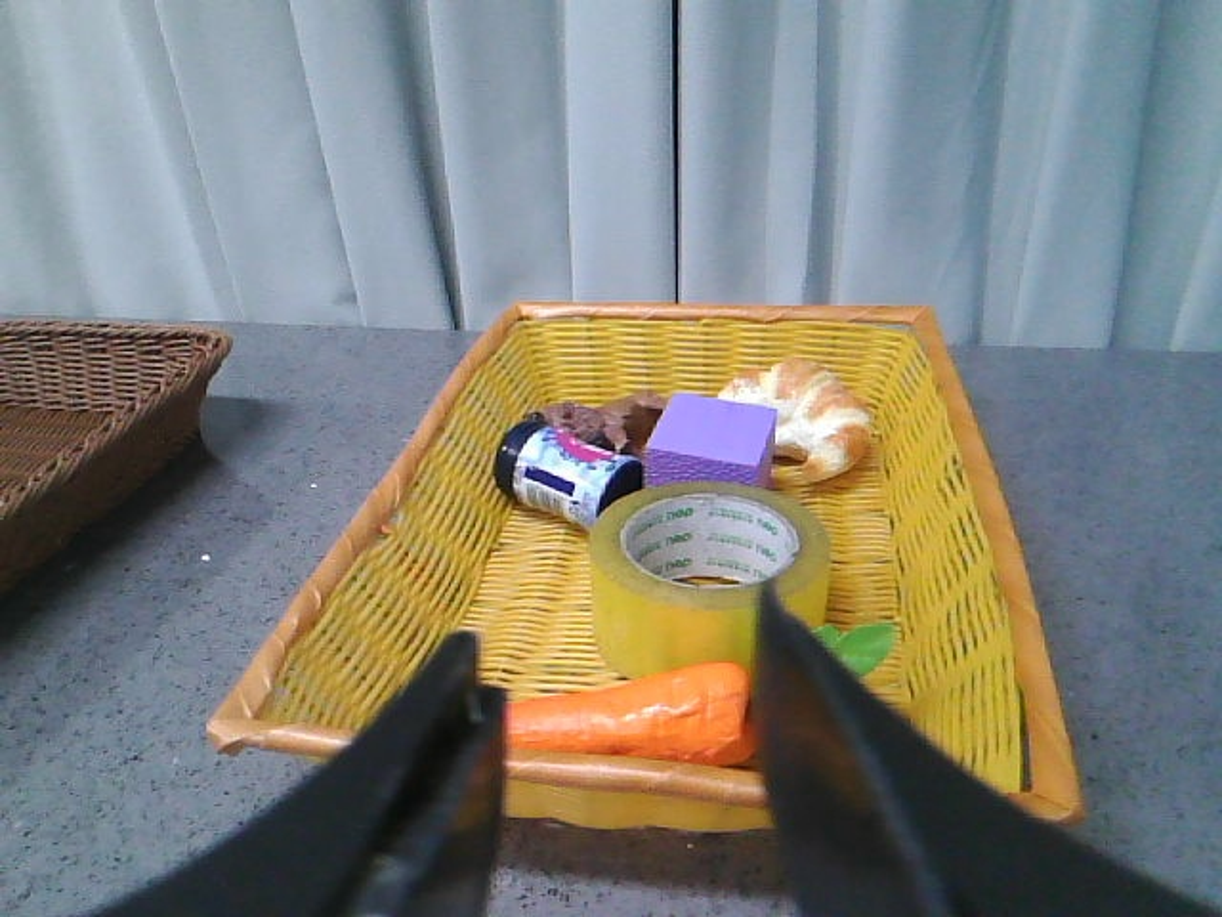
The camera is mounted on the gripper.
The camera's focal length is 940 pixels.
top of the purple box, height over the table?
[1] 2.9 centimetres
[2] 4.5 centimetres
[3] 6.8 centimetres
[3]
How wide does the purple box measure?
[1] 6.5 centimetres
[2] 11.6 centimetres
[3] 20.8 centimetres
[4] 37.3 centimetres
[1]
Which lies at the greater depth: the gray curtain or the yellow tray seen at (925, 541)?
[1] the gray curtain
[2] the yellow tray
[1]
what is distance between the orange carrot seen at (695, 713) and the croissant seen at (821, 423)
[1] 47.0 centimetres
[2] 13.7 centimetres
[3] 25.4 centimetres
[3]
